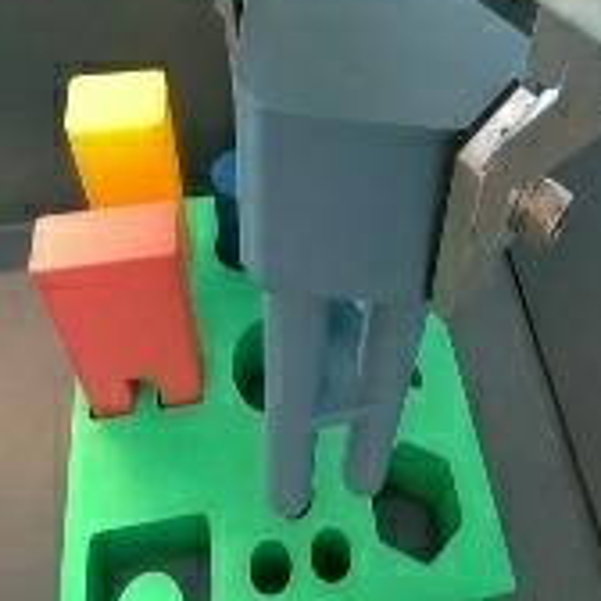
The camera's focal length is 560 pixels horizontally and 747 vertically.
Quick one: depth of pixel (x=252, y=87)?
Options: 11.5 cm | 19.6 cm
11.5 cm
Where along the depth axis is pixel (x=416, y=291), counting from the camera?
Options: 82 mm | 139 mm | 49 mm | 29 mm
139 mm
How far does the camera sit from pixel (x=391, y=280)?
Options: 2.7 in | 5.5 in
5.5 in
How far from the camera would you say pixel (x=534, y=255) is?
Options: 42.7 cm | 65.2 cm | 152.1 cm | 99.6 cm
42.7 cm
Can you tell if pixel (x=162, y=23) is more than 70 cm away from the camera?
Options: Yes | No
No
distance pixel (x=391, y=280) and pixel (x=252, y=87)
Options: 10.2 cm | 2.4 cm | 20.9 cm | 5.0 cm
5.0 cm
